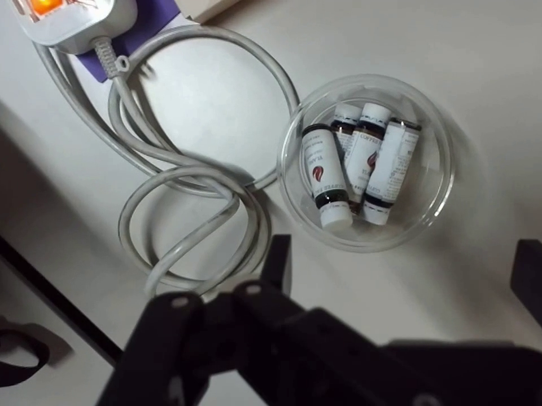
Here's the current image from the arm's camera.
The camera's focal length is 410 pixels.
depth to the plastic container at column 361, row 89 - 335 mm
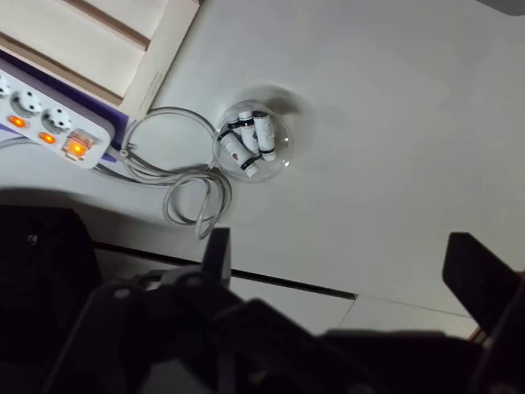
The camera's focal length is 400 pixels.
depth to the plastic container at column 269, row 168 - 660 mm
